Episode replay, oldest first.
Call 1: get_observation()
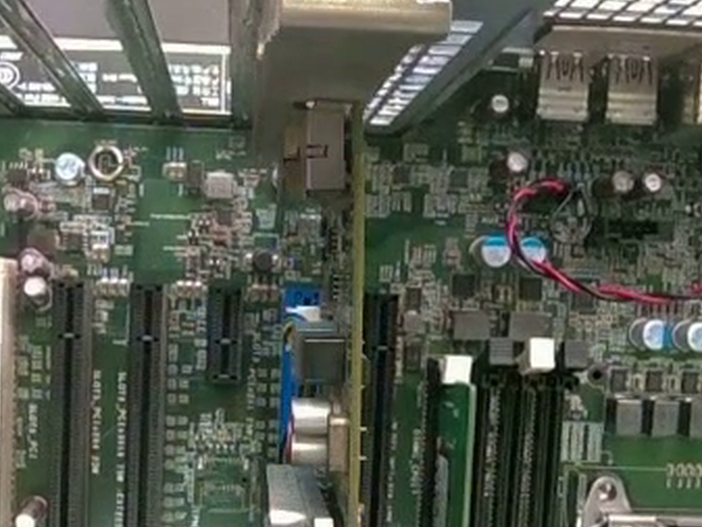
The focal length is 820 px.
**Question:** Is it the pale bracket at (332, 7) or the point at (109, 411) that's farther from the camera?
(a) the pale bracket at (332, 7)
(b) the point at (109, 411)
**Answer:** b

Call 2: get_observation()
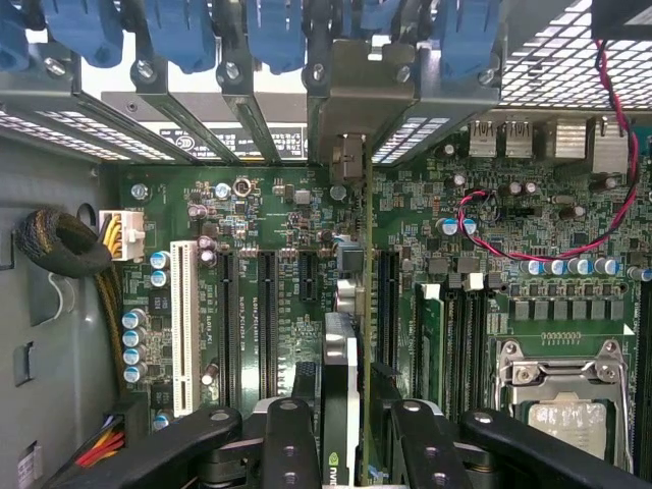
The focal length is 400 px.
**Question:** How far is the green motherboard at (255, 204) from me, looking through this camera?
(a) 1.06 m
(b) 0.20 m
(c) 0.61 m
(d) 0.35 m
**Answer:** b

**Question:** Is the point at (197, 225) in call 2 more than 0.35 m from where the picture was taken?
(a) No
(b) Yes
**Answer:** a

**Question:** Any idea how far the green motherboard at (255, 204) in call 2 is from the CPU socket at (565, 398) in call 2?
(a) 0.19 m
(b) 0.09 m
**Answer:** a

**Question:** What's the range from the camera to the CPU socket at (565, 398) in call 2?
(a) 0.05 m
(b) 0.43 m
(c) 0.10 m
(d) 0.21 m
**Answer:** d

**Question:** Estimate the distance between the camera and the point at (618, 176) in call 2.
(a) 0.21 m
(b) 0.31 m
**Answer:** a

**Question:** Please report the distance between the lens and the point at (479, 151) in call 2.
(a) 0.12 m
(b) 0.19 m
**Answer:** b

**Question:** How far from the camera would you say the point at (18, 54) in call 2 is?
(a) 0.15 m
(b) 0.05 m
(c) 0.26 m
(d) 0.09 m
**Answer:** d

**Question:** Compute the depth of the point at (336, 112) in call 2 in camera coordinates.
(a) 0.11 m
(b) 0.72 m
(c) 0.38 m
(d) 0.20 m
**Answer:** a

